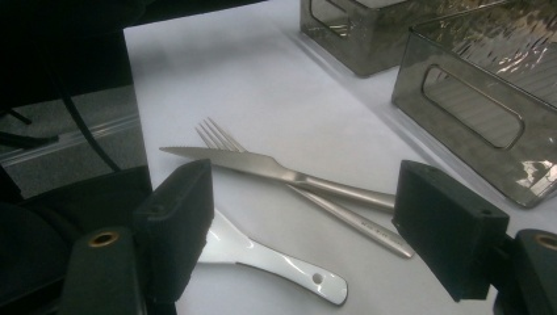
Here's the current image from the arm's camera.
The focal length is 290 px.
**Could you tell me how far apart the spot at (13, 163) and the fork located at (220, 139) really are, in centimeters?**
133.1

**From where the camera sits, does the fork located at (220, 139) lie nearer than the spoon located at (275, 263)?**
no

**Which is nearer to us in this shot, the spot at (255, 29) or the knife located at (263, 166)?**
knife located at (263, 166)

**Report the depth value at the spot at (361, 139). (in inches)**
10.2

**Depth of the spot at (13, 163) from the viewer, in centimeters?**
113.7

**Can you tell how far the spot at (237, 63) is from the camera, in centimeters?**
35.8

